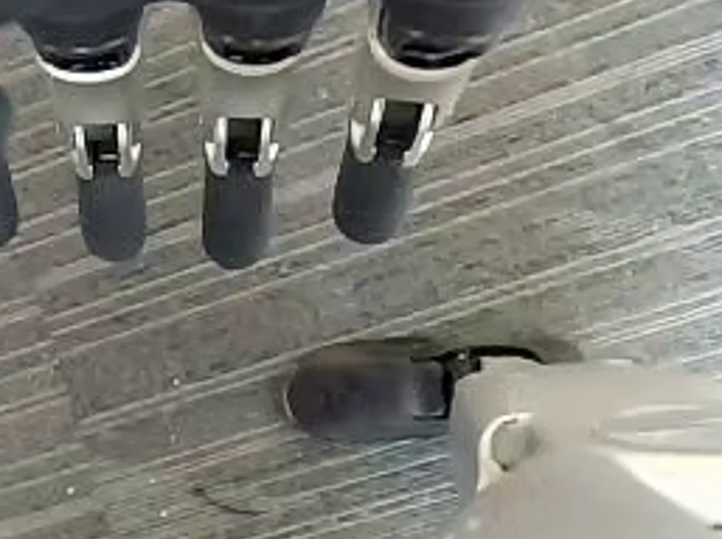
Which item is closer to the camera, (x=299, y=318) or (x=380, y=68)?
(x=380, y=68)

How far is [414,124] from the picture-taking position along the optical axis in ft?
0.59

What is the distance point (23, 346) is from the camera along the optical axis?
58.9 centimetres

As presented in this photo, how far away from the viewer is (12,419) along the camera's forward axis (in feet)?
1.93

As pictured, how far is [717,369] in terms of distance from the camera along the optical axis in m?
0.61

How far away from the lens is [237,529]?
600mm

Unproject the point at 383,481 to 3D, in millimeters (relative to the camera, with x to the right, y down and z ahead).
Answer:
(15, 143, 606)

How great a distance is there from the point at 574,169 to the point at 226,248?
421 mm

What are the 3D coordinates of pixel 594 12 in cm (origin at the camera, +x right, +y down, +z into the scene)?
(13.5, -15.3, 60.6)

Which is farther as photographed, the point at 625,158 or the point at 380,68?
the point at 625,158

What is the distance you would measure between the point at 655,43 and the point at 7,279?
0.44 m

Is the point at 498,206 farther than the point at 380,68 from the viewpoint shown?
Yes

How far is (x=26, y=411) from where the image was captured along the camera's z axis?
589mm

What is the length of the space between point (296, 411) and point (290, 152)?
0.564ft

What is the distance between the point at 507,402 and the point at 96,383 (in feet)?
1.01

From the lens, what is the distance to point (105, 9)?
9.7cm

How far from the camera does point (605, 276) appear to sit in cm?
61.0

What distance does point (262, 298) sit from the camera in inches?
23.59

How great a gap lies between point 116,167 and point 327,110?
0.42 m

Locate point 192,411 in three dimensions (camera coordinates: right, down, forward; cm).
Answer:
(-11.3, 9.8, 59.7)
